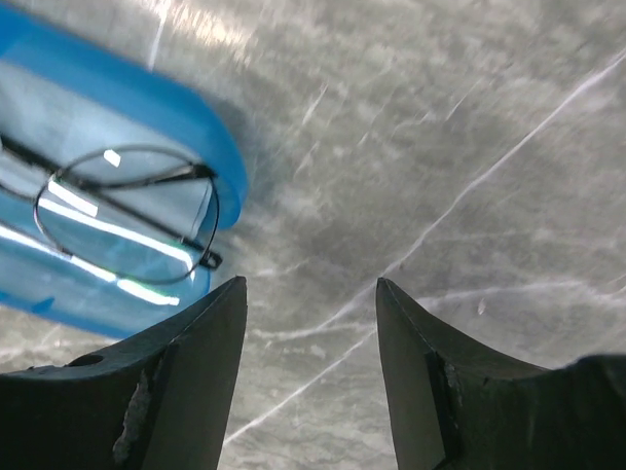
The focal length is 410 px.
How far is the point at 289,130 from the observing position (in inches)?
6.61

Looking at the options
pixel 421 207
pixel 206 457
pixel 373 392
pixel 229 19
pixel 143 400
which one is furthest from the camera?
pixel 373 392

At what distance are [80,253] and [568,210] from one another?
0.223m

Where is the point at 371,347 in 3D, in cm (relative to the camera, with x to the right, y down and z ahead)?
(3.0, 5.7, 20.4)

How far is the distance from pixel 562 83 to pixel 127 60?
175 mm

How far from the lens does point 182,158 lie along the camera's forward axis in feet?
0.500

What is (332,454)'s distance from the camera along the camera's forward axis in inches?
8.94

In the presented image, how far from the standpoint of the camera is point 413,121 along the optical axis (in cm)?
16.7

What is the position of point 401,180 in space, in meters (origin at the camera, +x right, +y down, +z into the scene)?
(0.039, -0.024, 0.175)

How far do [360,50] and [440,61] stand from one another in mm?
32

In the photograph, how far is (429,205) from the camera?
179 millimetres

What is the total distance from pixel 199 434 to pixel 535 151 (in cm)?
16.7

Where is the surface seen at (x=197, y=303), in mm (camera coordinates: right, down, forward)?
(-33, 20, 115)

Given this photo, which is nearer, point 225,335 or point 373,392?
point 225,335

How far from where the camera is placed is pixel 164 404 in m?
0.076

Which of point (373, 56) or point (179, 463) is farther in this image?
point (373, 56)

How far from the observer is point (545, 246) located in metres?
0.187

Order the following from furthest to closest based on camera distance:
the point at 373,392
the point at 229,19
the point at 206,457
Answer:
1. the point at 373,392
2. the point at 229,19
3. the point at 206,457

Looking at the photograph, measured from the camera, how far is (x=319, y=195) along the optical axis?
0.177 meters

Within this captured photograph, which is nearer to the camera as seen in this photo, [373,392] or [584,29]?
[584,29]

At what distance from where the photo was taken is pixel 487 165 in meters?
0.174

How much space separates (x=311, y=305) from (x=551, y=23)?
156mm

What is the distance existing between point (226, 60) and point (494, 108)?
111 millimetres
